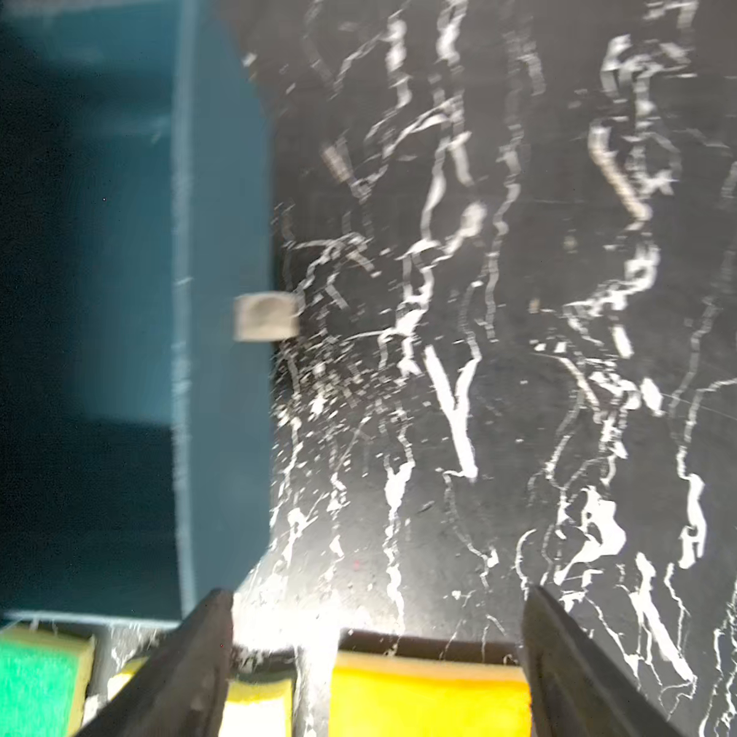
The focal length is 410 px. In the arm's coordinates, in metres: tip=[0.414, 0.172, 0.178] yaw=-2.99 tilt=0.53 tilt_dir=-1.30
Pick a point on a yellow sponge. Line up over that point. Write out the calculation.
Yellow sponge: pixel (394, 697)
Going straight down, the gripper lands at: (400, 478)
Gap right in the image ≈ -0.002 m
Gap up in the image ≈ -0.113 m
Image right, in the arm's axes = (cos(yaw), sin(yaw)) = (cos(-2.99), sin(-2.99)) = (-0.989, -0.151)
Image up, in the arm's axes = (-sin(yaw), cos(yaw)) = (0.151, -0.989)
Move = gap right × image right + gap up × image up = -0.002 × (-0.989, -0.151) + (-0.113) × (0.151, -0.989) = (-0.015, 0.112) m
Target = tip + move = (0.414, 0.172) + (-0.015, 0.112) = (0.399, 0.284) m
Distance to move = √((-0.015)² + 0.112²) = 0.113 m
Lined up before moving (within 0.02 m)? 0.113 ≥ 0.02, so no
